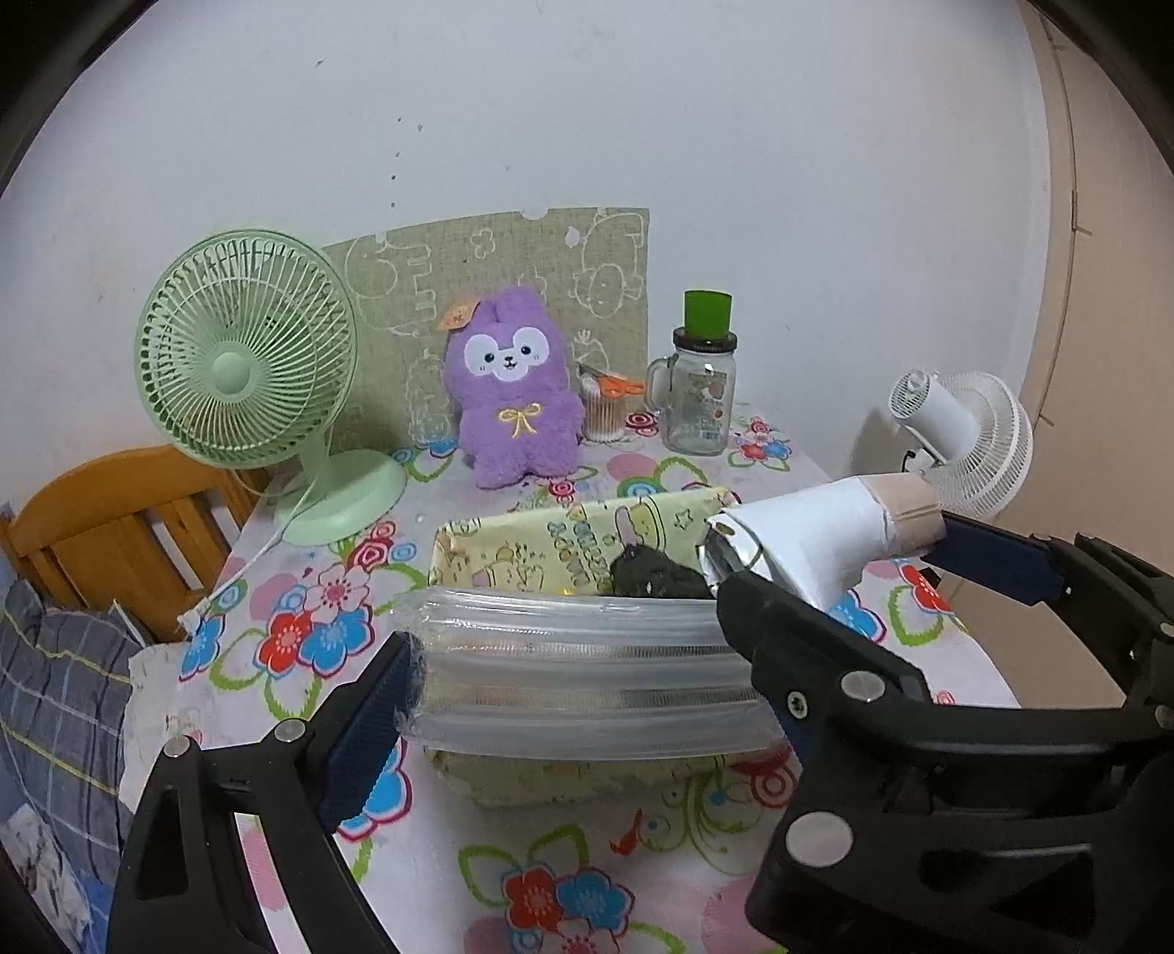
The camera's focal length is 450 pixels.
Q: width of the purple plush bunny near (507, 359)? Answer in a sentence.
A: Width-wise, the purple plush bunny near (507, 359) comes in at 122 millimetres.
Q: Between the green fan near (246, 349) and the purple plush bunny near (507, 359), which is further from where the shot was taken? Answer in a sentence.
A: Between the purple plush bunny near (507, 359) and the green fan near (246, 349), the one lying at greater depth is the purple plush bunny.
